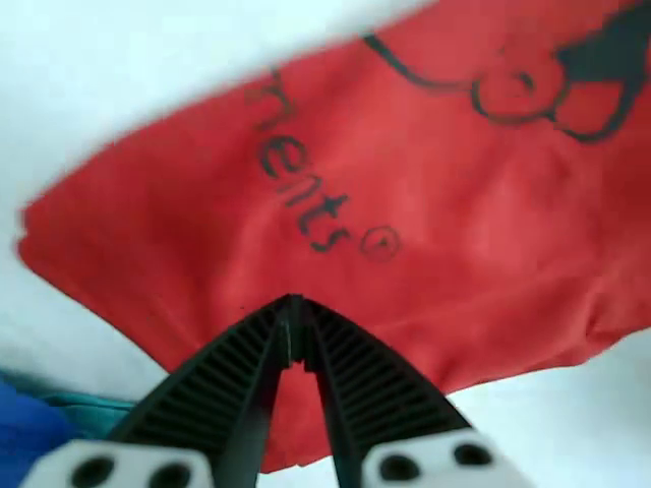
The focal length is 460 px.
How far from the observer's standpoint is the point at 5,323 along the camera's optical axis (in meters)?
0.172

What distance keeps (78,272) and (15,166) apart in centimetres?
4.0

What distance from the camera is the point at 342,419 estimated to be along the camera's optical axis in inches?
3.37

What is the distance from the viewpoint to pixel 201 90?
5.38 inches

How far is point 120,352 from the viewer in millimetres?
180

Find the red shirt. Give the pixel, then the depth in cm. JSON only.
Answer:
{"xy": [427, 183], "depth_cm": 15.4}

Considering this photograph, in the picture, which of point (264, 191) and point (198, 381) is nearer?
point (198, 381)

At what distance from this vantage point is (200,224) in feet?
0.503

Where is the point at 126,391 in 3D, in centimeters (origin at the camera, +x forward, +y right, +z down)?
(19.0, -8.2, 6.1)

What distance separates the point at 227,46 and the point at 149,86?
26mm

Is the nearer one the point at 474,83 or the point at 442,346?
the point at 474,83

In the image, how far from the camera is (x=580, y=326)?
181 mm

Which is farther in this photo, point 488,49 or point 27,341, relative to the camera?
point 27,341

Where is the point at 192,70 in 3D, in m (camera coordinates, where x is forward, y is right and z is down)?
(0.134, -0.039, -0.050)

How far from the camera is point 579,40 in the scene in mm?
134

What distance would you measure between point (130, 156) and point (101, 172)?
1.1 centimetres

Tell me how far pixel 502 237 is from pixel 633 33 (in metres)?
0.072

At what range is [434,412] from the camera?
8.6 cm
